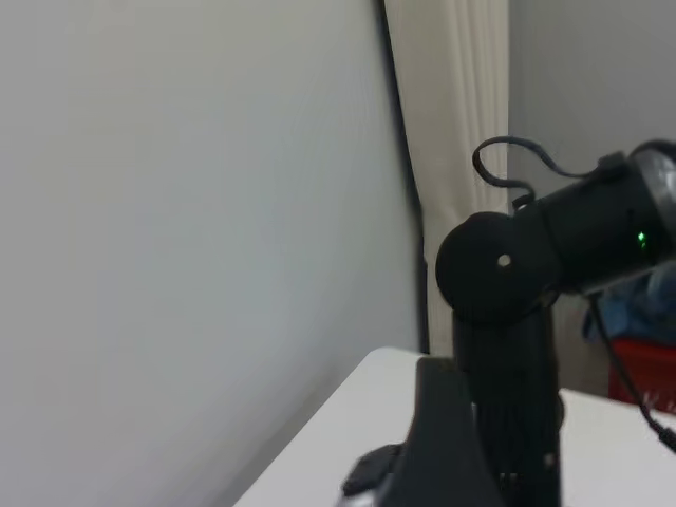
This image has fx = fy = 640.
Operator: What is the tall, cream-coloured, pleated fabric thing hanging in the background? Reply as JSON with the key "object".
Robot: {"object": "curtain"}
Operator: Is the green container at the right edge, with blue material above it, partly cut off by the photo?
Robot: Yes, but it's red, not green.
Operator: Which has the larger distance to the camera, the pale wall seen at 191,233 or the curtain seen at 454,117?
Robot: the curtain
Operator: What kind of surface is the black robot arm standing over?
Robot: A white tabletop
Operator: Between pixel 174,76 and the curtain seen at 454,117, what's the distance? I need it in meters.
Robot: roughly 0.736 m
